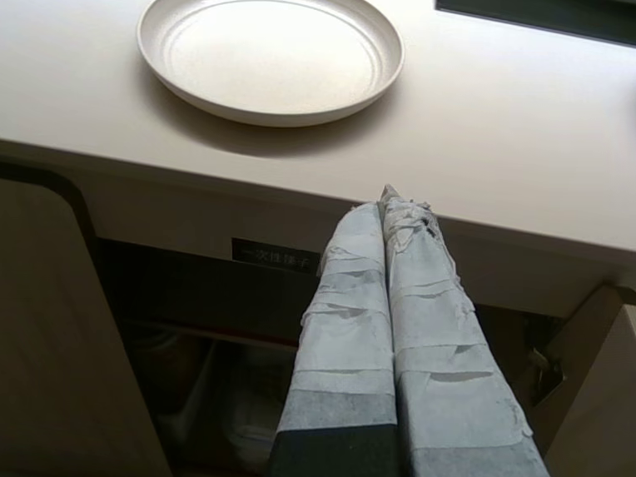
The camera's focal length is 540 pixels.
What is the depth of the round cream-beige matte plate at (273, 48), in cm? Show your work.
True span ≈ 19.2 cm
Opposite edges: (137, 29), (400, 66)
Span in the image = √((400 − 137)² + (66 − 29)²) = 266 px
Depth = focal length × true span / span in the image = 540 × 19.2 / 266 = 39.0 cm
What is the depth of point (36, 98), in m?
0.352
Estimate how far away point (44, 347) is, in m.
0.543
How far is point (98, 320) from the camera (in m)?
0.488
